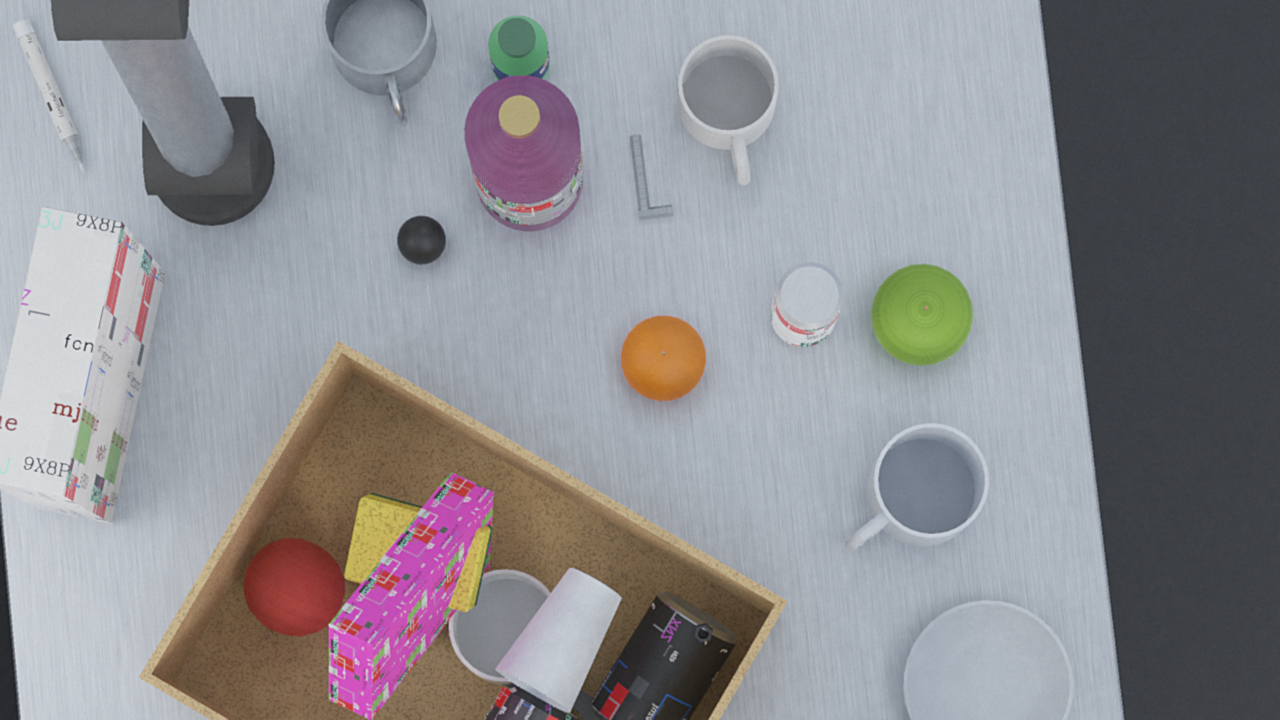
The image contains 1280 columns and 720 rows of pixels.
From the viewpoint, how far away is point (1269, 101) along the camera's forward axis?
4.364 m

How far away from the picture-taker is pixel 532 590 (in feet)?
11.352

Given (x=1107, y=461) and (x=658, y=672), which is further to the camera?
(x=1107, y=461)

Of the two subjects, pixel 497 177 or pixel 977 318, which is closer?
pixel 497 177

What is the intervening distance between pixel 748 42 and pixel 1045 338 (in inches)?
13.47

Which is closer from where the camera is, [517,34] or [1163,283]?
[517,34]

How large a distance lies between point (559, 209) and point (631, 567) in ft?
0.967

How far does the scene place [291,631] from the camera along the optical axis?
3.407 meters

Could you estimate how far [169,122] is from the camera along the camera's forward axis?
3.184m

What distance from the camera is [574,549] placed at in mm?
3471

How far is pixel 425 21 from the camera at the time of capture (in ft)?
11.536

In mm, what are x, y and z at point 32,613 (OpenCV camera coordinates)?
(-489, 204, 3468)

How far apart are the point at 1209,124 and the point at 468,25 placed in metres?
1.106

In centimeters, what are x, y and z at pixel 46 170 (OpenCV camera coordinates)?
(-48.3, -15.4, 350.7)

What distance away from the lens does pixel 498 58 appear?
3427 millimetres

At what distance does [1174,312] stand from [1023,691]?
3.166ft

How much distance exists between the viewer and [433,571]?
10.748 ft
